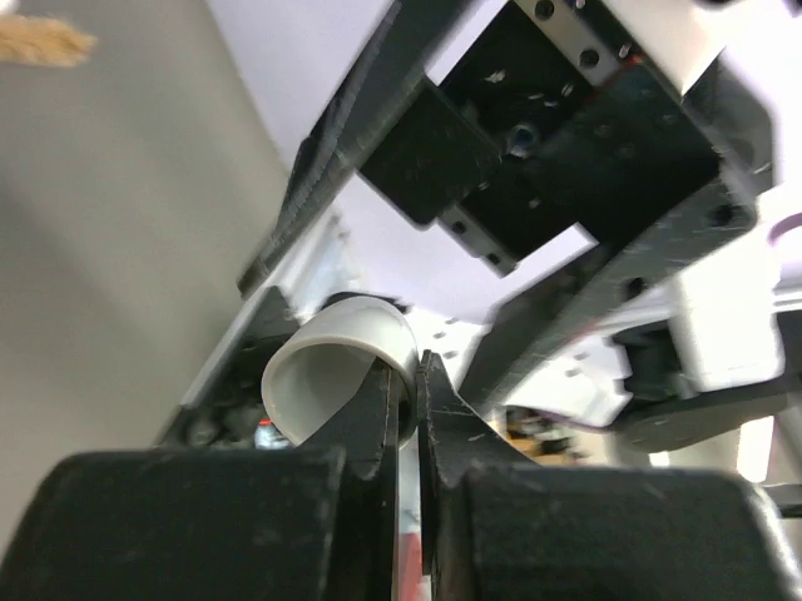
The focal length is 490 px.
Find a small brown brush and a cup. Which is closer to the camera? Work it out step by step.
Small brown brush: at (31, 40), depth ≈ 28.8 cm
Cup: at (316, 372), depth ≈ 15.3 cm
Comparison: 15.3 < 28.8
Closer to the camera: cup
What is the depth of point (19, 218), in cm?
28.4
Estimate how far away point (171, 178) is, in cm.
40.9
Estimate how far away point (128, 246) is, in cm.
35.5
